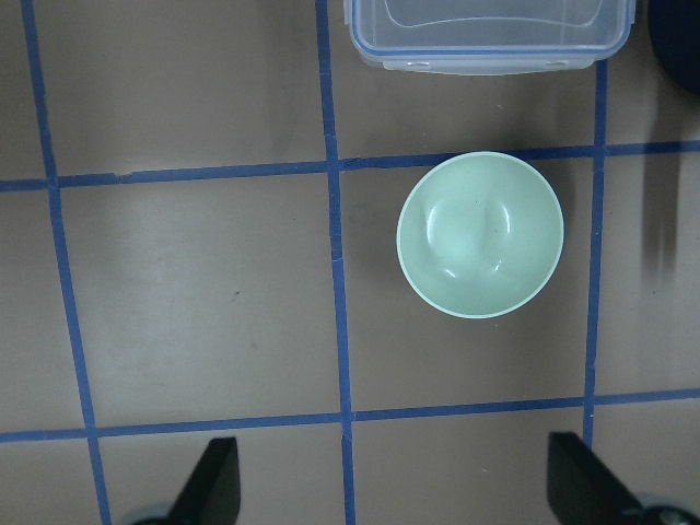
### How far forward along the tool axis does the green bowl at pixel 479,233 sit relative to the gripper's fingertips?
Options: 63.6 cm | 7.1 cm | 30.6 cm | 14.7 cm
30.6 cm

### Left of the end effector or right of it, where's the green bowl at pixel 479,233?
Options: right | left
right

